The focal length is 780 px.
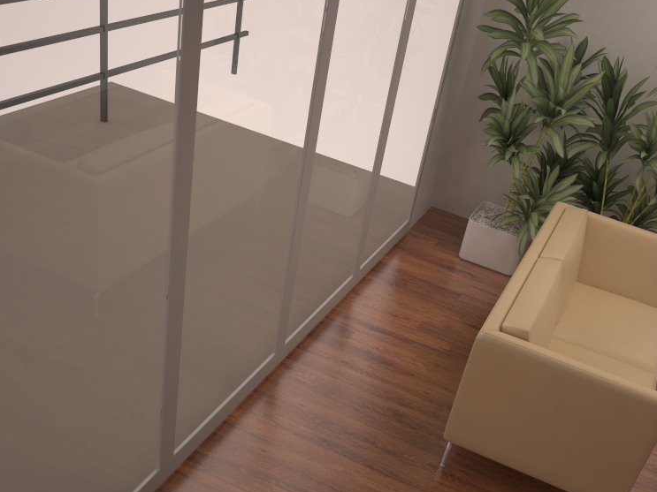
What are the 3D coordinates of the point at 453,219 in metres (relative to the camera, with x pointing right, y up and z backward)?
(0.99, 0.21, -6.22)

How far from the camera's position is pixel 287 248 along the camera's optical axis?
148 inches

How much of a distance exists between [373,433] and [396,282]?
155cm

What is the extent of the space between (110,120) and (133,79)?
0.14 m

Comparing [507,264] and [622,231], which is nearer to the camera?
[622,231]

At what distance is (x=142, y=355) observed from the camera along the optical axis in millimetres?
2801

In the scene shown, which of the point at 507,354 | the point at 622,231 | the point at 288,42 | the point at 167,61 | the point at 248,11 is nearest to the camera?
the point at 167,61

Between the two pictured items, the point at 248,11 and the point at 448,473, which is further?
the point at 448,473

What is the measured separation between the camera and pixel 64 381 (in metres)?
2.40

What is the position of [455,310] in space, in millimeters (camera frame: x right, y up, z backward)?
(822, -416, -4998)

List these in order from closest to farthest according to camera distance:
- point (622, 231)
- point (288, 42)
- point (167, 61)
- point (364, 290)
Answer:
point (167, 61), point (288, 42), point (622, 231), point (364, 290)

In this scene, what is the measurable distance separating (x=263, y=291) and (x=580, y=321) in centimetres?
186

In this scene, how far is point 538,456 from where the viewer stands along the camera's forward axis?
3420 millimetres

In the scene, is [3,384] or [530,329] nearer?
[3,384]

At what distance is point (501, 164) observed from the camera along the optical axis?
19.7 ft

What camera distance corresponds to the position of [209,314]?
319cm

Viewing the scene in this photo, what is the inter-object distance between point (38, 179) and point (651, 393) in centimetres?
245

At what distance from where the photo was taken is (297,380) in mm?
4107

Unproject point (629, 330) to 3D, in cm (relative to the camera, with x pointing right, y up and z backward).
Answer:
(168, -47, -428)

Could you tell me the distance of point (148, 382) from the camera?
2904mm

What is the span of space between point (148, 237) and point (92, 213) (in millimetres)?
327

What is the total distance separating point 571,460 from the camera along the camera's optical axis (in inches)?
132

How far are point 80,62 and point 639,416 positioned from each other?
8.17ft
